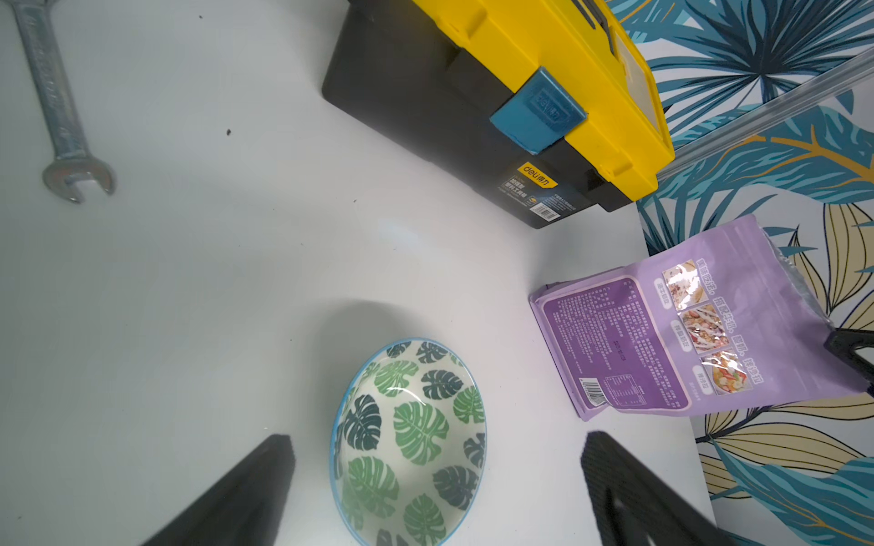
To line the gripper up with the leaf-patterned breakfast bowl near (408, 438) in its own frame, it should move 23 millimeters left and 135 millimeters down.
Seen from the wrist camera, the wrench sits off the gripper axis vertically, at 59 millimeters up.
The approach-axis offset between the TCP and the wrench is 123 millimeters.
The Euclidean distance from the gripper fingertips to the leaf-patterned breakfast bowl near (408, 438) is 170 millimeters.
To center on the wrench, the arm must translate left.
